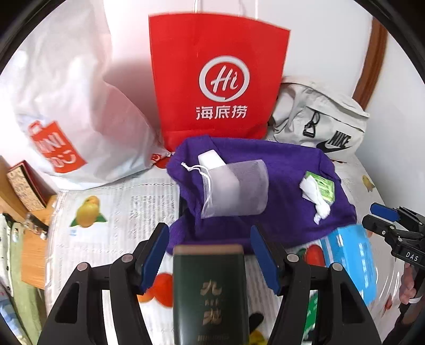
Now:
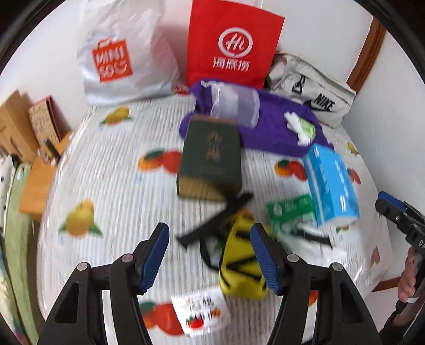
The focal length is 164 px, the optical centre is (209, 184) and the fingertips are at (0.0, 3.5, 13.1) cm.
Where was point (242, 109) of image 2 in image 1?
[245, 195]
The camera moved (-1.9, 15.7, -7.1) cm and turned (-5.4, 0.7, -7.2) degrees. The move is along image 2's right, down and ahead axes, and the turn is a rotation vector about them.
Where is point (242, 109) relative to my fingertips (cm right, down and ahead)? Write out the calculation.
Match in image 1: (245, 195)
Lens distortion: too large to triangulate
Depth ≈ 30.8 cm
Right of the camera ≈ 6.6 cm
Down from the camera ≈ -15.5 cm
From the fingertips = (right, down, depth) − fingertips = (6.6, -15.5, 30.8) − (0.0, 3.5, 13.1) = (6.6, -19.0, 17.7) cm
Between the fingers? no
